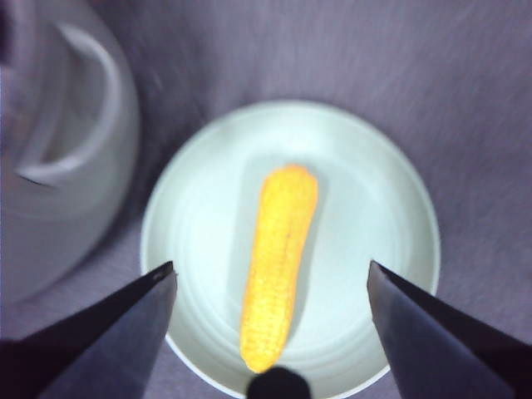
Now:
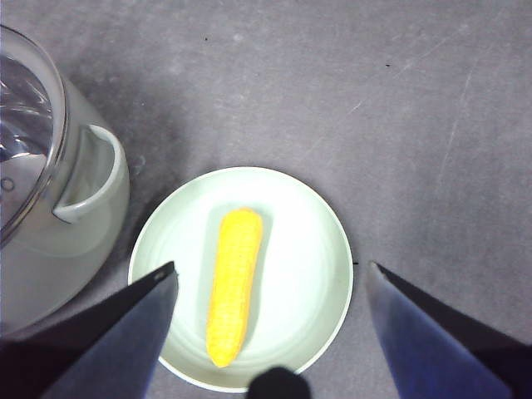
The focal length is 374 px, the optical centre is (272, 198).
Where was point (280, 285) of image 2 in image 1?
[335, 269]
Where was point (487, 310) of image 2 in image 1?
out of view
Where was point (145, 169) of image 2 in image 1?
[161, 95]
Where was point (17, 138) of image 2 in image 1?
out of view
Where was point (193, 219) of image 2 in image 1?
[223, 172]
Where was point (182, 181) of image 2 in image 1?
[210, 116]
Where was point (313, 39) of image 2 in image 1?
out of view
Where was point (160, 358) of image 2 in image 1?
[181, 356]
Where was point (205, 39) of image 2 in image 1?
out of view
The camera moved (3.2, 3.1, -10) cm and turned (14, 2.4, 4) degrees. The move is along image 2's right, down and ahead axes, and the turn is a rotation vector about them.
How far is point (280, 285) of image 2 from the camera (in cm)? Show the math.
Same point in image 1: (335, 269)
Lens distortion: small
Without the rotation = (335, 269) rotated by (-14, -2.4, -4) degrees = (332, 365)
Parallax in y = 365 - 285 = 80 px
Pixels from centre = 365 - 198 = 167 px
Depth = (focal length × move down - pixels from centre × move ahead) / parallax = (374 × 3.1 - 167 × (-10)) / 80 = (1159.4 - (-1670)) / 80 = 2829.4 / 80 = 35.4 cm
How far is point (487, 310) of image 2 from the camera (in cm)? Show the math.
Same point in image 1: out of view, so can't triangulate
Depth ≈ 34.2 cm
